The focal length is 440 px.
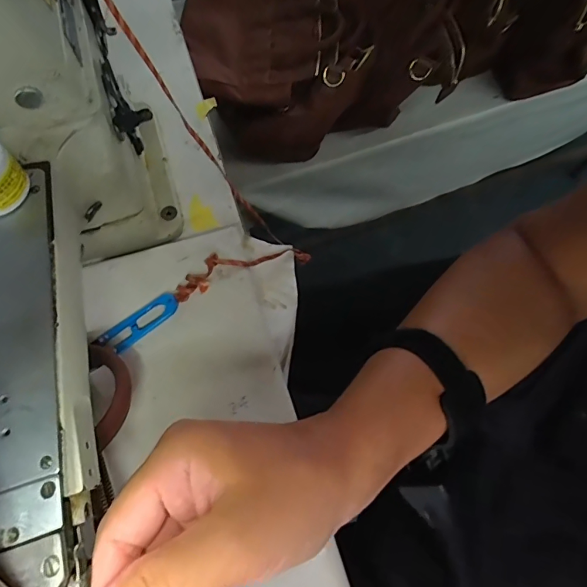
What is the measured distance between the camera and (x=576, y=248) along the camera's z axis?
299mm

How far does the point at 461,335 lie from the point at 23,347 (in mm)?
251

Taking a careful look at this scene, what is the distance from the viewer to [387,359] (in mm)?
274

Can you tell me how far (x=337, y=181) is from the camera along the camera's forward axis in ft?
2.44

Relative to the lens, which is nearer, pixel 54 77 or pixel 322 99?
pixel 54 77

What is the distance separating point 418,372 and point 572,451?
26.7cm

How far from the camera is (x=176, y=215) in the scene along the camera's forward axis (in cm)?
41.0

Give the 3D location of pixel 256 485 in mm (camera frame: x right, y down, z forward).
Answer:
(-17, 80, 197)

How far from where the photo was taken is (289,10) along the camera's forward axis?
0.66 metres

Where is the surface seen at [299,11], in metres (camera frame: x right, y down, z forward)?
(0.010, -0.460, 0.663)

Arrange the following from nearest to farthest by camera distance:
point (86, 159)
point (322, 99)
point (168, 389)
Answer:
1. point (86, 159)
2. point (168, 389)
3. point (322, 99)

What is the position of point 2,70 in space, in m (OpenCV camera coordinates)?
(-0.160, -0.122, 0.216)

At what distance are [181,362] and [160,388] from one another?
0.03m

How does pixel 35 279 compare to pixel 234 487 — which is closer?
pixel 234 487

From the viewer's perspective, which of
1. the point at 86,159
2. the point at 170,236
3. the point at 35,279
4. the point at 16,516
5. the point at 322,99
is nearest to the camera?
the point at 16,516

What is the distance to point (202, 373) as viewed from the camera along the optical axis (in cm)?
35.1

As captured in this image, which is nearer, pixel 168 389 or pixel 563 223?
pixel 563 223

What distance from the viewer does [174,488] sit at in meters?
0.20

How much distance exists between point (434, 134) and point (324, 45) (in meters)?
0.23

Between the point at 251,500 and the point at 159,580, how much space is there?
4.3 centimetres

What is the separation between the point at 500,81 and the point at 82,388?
0.72 m

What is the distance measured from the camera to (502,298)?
12.24 inches

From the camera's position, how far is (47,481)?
0.20m
